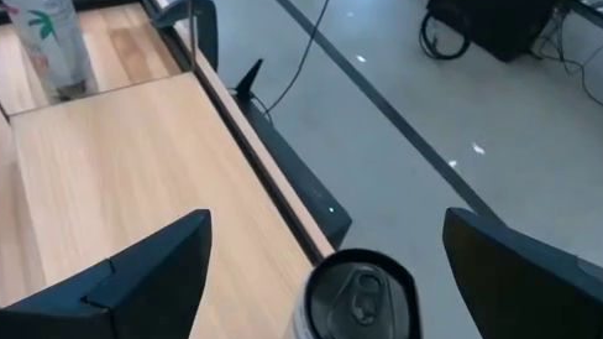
### How far is the white cylindrical beverage can at (38, 4) from the end of the gripper fingers (centimeters)? Round it. Don't use digits.
thirty-nine centimetres

### relative position of the black-topped can at (354, 330) wrt fingertips in gripper coords
[centimeters] Round it. Don't use digits.
right by one centimetre, then down by seven centimetres, then forward by three centimetres

